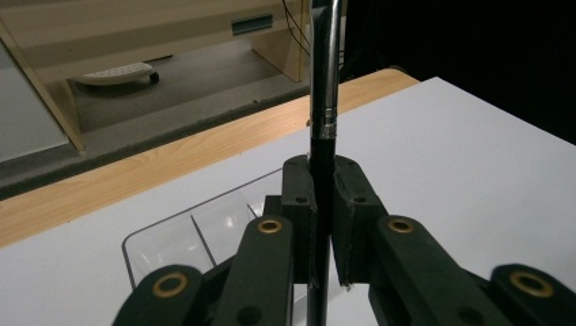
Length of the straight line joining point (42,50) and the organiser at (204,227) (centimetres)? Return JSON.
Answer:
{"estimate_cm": 124}
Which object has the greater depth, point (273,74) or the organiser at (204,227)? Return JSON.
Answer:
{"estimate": "point (273,74)"}
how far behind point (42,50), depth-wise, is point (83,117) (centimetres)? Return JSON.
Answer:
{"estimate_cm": 46}
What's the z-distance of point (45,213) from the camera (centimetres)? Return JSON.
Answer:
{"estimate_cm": 34}
